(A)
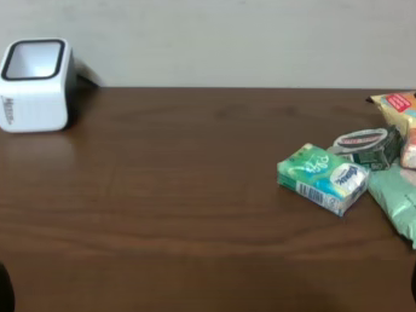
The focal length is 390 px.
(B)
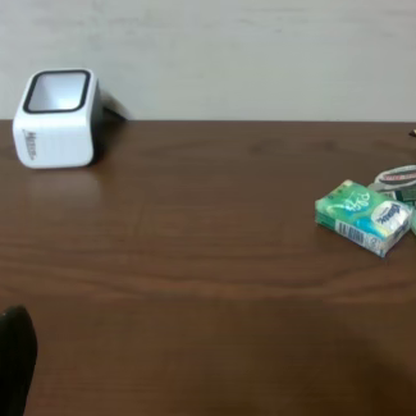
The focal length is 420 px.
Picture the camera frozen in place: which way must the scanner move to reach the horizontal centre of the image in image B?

Right

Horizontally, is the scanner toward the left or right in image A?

Left

